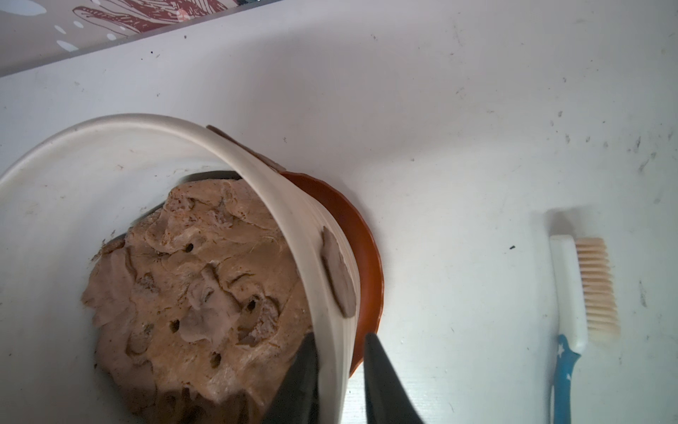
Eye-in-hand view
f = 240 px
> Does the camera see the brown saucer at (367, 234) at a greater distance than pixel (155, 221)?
yes
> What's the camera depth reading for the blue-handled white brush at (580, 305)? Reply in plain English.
196 mm.
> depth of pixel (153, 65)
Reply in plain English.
Pixel (153, 65) sits about 322 mm away.
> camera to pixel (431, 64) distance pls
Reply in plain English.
It's 265 mm away.
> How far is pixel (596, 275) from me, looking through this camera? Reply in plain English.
Roughly 194 mm.
